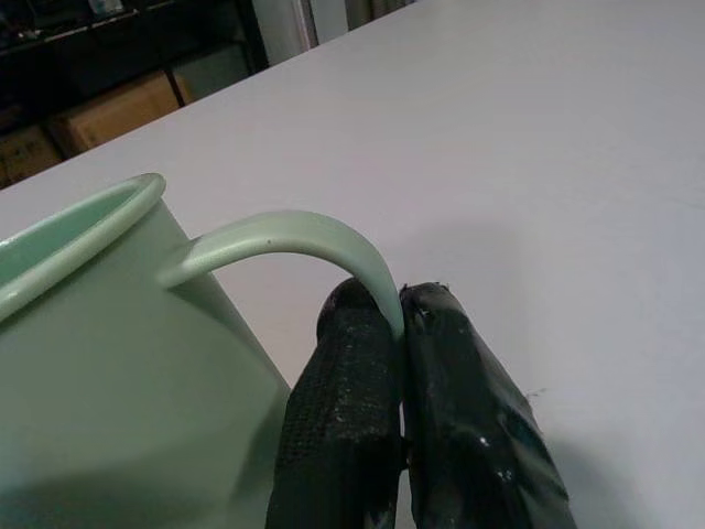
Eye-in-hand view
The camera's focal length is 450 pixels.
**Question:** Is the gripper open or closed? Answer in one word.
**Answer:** closed

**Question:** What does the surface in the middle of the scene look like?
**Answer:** a plain white tabletop

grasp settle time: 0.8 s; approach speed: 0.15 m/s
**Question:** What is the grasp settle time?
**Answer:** 0.8 s

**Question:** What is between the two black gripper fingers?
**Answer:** the mug's handle

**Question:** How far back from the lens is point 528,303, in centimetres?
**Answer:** 19.6 centimetres.

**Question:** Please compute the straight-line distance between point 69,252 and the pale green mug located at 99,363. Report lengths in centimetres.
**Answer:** 1.8 centimetres.

